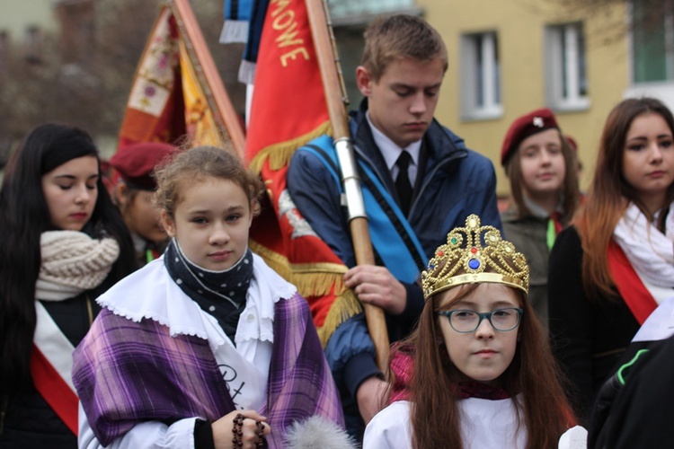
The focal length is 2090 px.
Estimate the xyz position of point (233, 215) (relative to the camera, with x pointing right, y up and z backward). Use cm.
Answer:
(-34, 3, -693)

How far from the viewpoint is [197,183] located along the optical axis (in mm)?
6902

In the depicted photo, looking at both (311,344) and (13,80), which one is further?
(13,80)

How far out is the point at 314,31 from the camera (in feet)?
32.0

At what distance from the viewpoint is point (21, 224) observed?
848 cm

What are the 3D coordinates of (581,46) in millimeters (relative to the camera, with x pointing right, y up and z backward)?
(4912, 3578, -41937)

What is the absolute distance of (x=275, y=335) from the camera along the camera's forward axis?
6.97 m

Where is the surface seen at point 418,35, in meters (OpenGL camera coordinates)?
(0.33, 0.76, -8.41)

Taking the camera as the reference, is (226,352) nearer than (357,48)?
Yes

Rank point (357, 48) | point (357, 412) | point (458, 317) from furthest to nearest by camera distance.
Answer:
point (357, 48) > point (357, 412) > point (458, 317)

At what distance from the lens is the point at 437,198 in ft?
27.7

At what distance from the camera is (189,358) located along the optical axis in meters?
6.62

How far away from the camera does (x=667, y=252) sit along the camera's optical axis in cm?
836

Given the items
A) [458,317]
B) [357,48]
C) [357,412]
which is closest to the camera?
[458,317]

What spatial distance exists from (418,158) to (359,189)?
0.46 metres

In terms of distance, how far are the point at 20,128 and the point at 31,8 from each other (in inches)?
497

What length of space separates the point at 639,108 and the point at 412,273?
1.40m

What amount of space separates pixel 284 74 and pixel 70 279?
1823mm

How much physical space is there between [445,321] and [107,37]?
1677 inches

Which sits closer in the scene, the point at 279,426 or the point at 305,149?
the point at 279,426

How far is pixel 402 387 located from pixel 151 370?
78cm

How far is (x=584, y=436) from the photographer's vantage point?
518cm

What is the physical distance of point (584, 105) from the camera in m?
43.5
